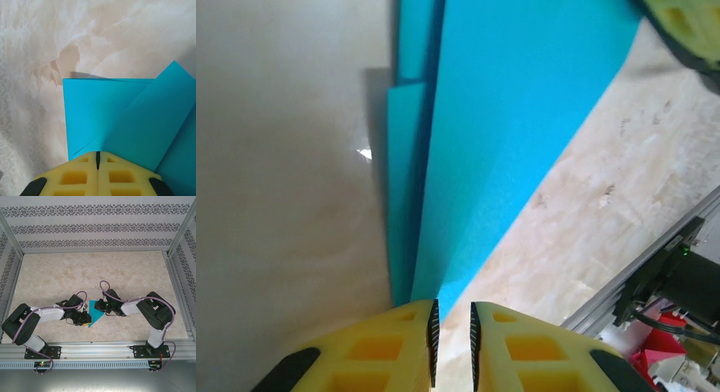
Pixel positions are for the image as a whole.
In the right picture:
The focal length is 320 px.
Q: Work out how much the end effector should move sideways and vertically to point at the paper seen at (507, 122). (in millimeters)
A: right 14 and up 52
